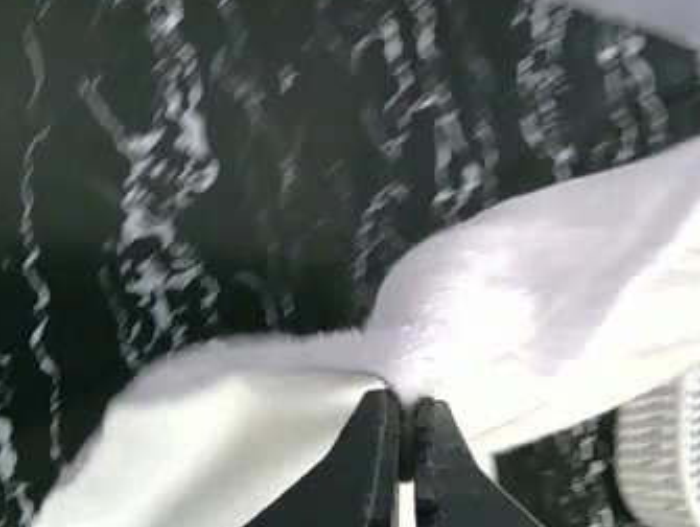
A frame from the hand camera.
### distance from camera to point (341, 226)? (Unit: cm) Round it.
55 cm

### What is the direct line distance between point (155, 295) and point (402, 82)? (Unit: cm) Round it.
26 cm

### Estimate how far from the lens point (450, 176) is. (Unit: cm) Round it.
61 cm

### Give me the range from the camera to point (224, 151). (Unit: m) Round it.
0.52 m

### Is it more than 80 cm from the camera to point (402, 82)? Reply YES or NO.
NO

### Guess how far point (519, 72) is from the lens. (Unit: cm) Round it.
69 cm

